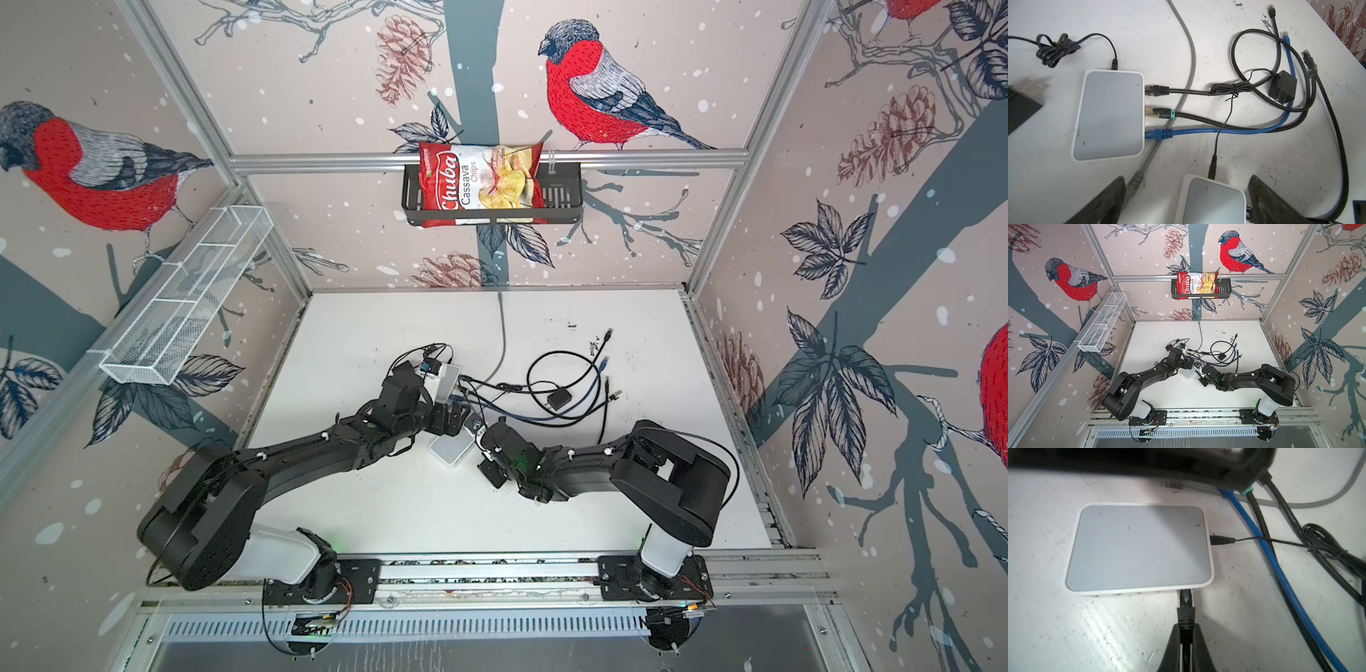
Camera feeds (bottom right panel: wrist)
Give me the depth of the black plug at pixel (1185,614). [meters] 0.087
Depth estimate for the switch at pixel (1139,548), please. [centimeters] 9.6
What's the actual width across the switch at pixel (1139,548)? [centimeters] 7.4
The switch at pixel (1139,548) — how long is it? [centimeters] 10.6
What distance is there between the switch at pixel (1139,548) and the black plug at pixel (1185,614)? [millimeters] 56
